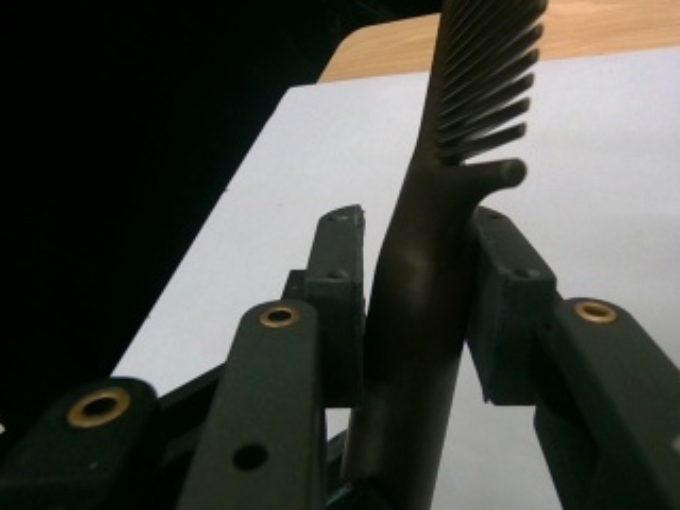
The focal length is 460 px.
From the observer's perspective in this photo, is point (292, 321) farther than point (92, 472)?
Yes

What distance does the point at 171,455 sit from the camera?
6.8 cm

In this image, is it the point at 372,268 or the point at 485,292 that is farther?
the point at 372,268

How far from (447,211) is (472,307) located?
2.0 cm

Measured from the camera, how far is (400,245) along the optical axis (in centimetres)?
9.0

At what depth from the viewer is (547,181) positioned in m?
0.247

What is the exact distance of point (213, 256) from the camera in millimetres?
377

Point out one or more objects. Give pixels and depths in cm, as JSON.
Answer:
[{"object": "handle", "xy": [417, 309], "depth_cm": 8.8}, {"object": "teeth", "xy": [485, 73], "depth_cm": 8.4}]

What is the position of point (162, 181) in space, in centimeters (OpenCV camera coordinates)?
(-37.1, -15.5, 100.1)

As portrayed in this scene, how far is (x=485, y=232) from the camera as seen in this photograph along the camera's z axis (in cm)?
9.3

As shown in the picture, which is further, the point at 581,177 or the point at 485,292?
the point at 581,177

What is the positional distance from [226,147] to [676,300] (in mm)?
1050

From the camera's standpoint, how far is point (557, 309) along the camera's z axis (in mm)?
75

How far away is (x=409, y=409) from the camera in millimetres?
89

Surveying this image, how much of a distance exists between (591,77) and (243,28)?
1021mm

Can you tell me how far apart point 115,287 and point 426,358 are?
97.4 centimetres

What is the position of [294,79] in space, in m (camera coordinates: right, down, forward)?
(-0.120, -0.468, 1.242)

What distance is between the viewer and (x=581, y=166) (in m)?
0.240
